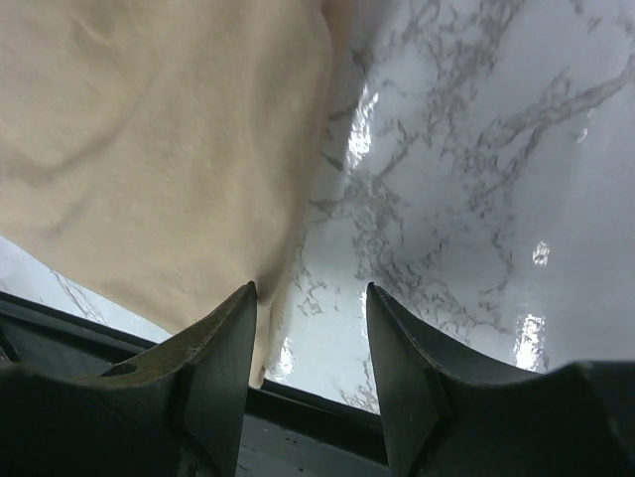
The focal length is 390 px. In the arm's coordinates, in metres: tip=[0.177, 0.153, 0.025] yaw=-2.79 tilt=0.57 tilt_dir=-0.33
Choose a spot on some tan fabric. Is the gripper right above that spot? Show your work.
Tan fabric: at (162, 121)
Where the gripper would land: (327, 273)
Gap right in the image ~ -0.063 m
Gap up in the image ~ 0.058 m
Image right, in the arm's axes = (cos(yaw), sin(yaw)) = (cos(-2.79), sin(-2.79)) = (-0.939, -0.344)
Image up, in the arm's axes = (-sin(yaw), cos(yaw)) = (0.344, -0.939)
Move = gap right * image right + gap up * image up = -0.063 * (-0.939, -0.344) + 0.058 * (0.344, -0.939) = (0.079, -0.033) m
Target = tip + move = (0.177, 0.153) + (0.079, -0.033) = (0.256, 0.120) m
Distance to move = sqrt(0.079**2 + (-0.033)**2) = 0.086 m
Lined up (within 0.02 m)? 0.086 >= 0.02, so no
